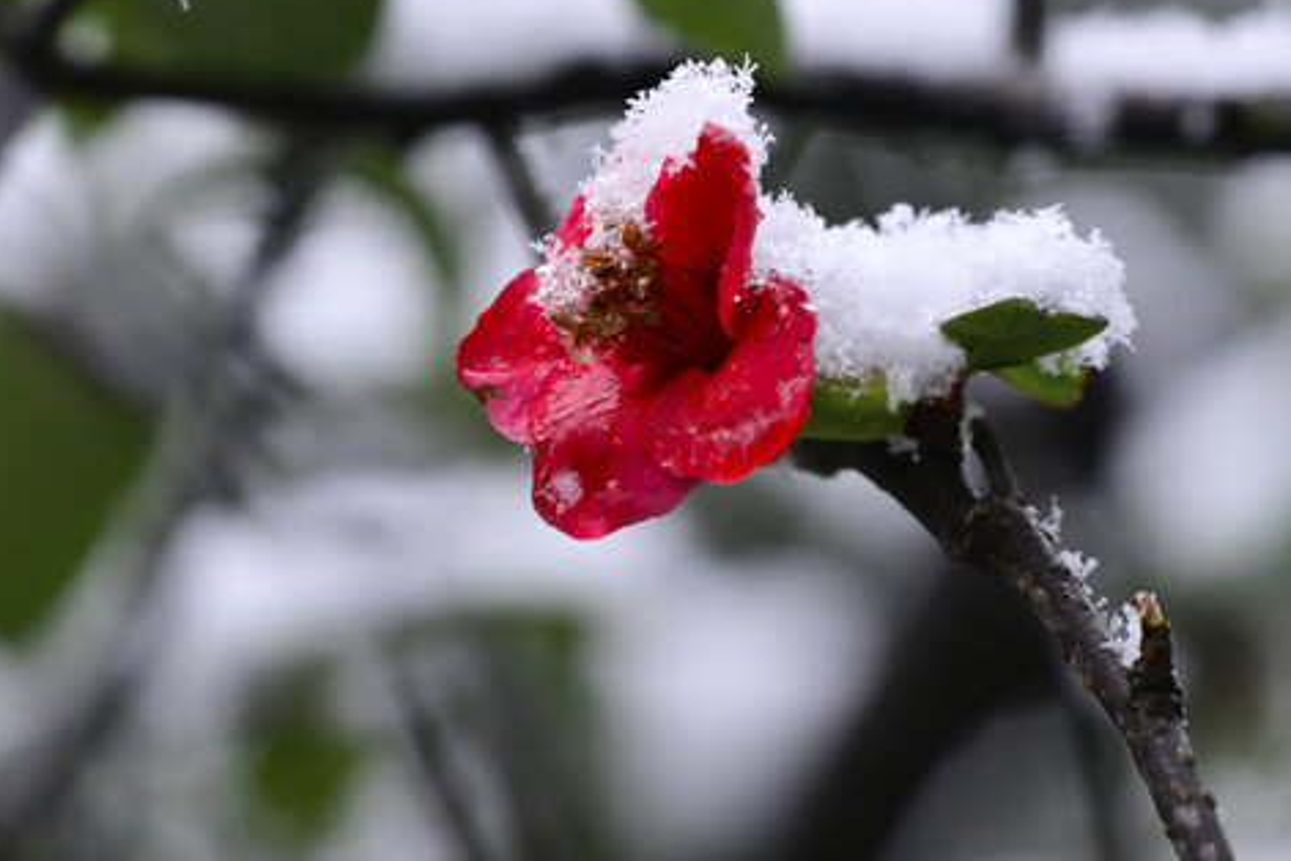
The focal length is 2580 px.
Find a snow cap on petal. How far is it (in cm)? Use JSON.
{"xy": [650, 154], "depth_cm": 21.7}
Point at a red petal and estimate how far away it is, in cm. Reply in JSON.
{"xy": [708, 215], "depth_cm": 22.0}
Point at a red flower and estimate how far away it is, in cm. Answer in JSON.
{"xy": [645, 349], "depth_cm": 22.8}
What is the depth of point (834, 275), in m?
0.214
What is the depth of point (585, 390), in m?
0.226
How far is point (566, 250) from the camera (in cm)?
21.8
